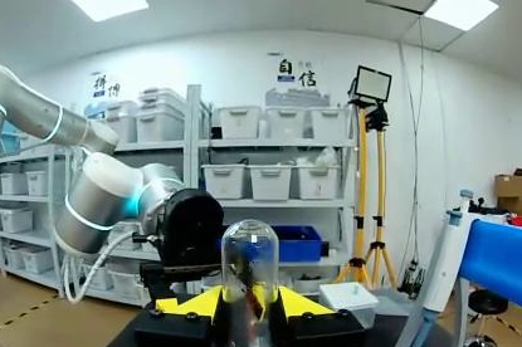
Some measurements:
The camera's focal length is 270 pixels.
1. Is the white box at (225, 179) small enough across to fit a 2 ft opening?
yes
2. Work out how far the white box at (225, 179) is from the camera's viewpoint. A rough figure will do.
6 ft
